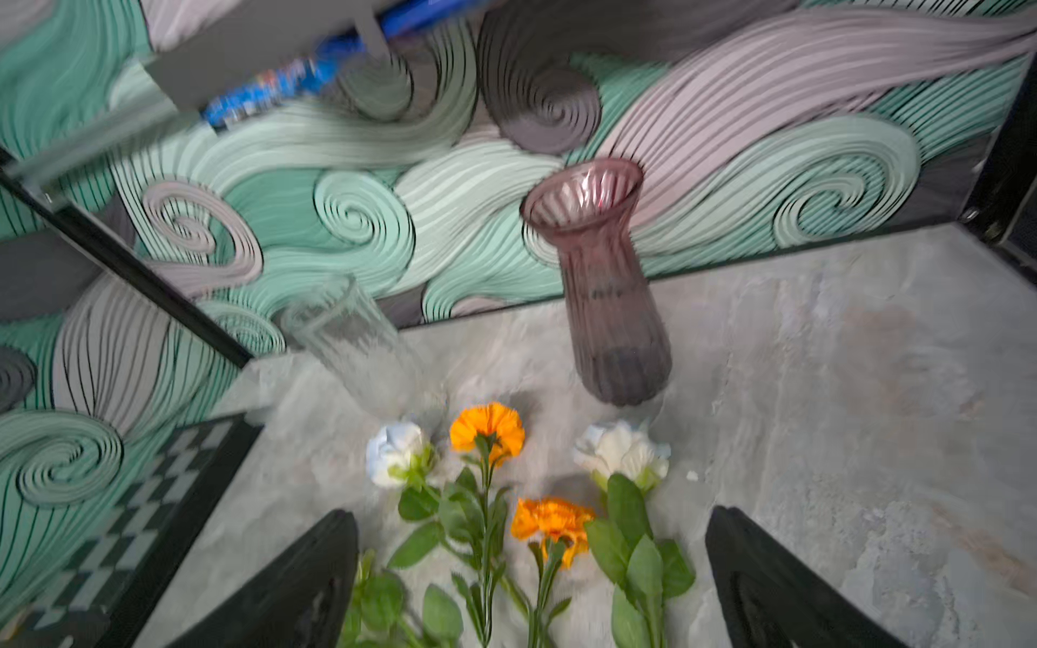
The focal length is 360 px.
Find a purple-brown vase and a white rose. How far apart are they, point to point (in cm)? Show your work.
Purple-brown vase: at (628, 376), depth ≈ 35.3 cm
White rose: at (613, 449), depth ≈ 30.4 cm
Gap in the image plane ≈ 5.6 cm
Depth gap = 35.3 - 30.4 = 4.9 cm
Straight-line distance = sqrt(gap in the image plane^2 + depth gap^2) = sqrt(5.6^2 + 4.9^2) = 7.4 cm
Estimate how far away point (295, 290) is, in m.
0.66
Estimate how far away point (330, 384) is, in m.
0.57
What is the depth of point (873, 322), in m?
0.35
